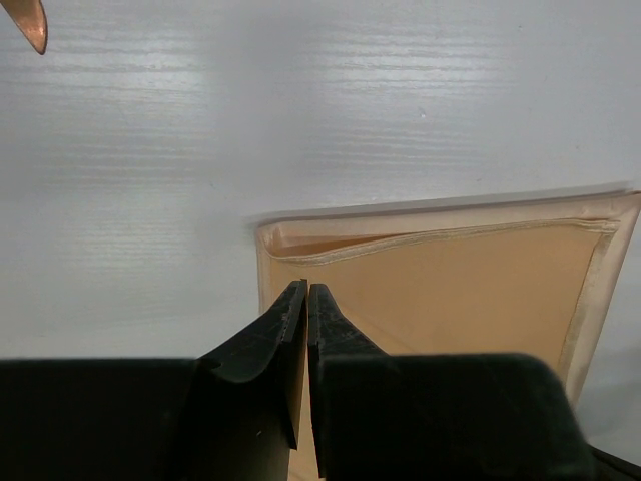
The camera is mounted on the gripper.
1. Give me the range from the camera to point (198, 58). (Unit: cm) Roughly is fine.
18 cm
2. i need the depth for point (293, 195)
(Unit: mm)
220 mm
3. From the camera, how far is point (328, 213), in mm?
228 mm
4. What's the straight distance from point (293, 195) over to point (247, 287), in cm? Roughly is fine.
6 cm
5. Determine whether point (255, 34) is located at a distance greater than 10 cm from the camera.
yes
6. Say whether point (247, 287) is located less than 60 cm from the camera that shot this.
yes
